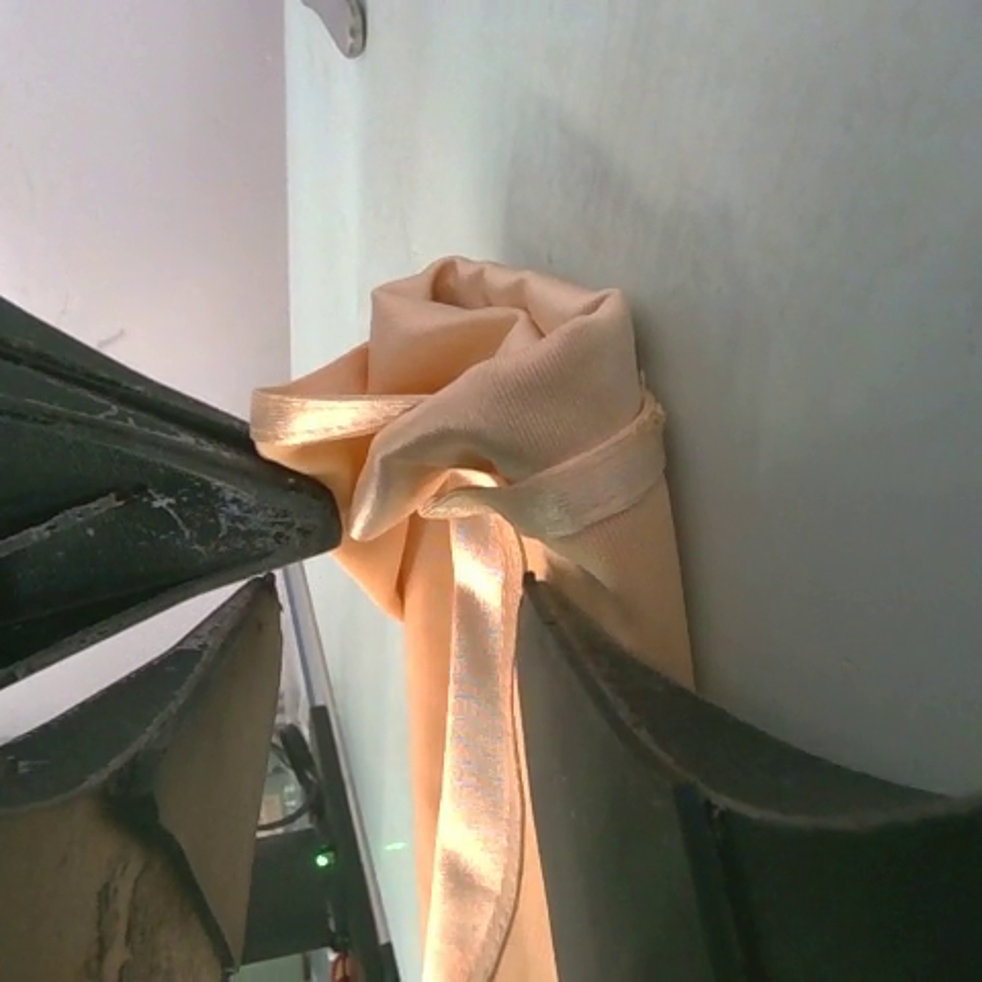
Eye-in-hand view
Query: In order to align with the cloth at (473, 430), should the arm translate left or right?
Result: right
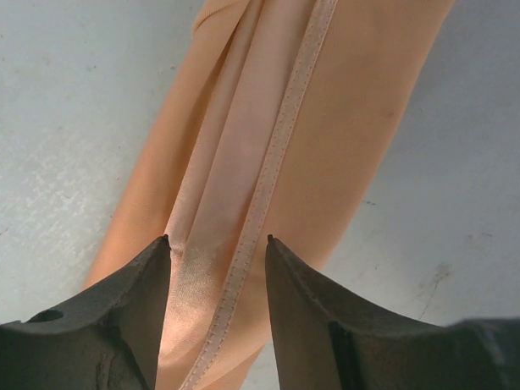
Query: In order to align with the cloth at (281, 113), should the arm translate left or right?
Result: right
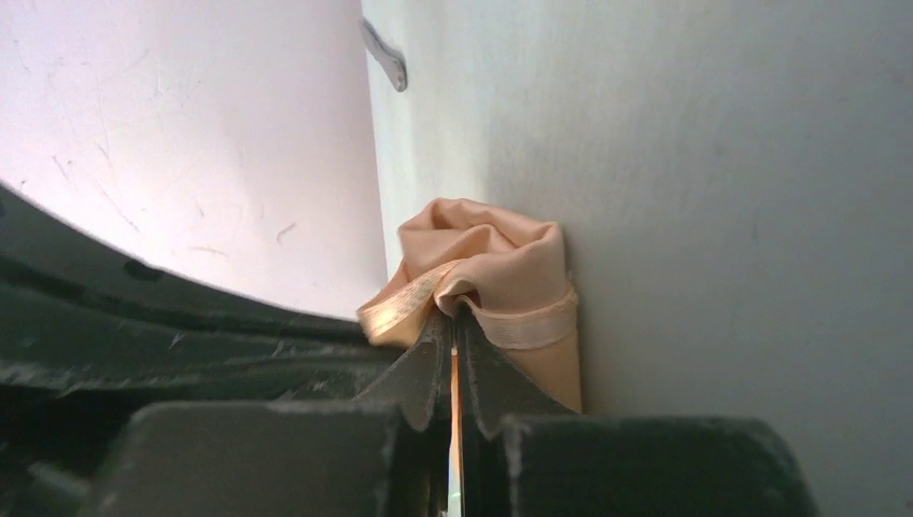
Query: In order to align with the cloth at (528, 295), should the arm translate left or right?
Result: right
